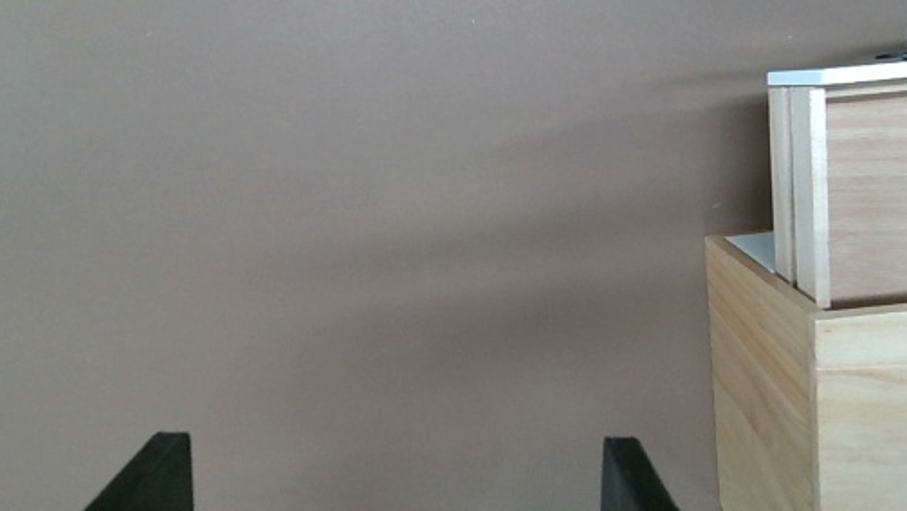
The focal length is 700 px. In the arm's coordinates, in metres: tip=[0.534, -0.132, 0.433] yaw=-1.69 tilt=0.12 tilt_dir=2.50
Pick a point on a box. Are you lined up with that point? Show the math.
Box: pixel (893, 152)
Going straight down, the gripper lands at: (463, 156)
Error right in the image ≈ 0.283 m
Error up in the image ≈ 0.021 m
Image right, in the arm's axes = (cos(yaw), sin(yaw)) = (cos(-1.69), sin(-1.69)) = (-0.119, -0.993)
Image up, in the arm's axes = (-sin(yaw), cos(yaw)) = (0.993, -0.119)
Move = error right × image right + error up × image up = 0.283 × (-0.119, -0.993) + 0.021 × (0.993, -0.119) = (-0.013, -0.284) m
Goal = tip + move = (0.534, -0.132) + (-0.013, -0.284) = (0.521, -0.416) m
Length of the move = √((-0.013)² + (-0.284)²) = 0.284 m
Lined up (within 0.02 m)? 0.284 ≥ 0.02, so no
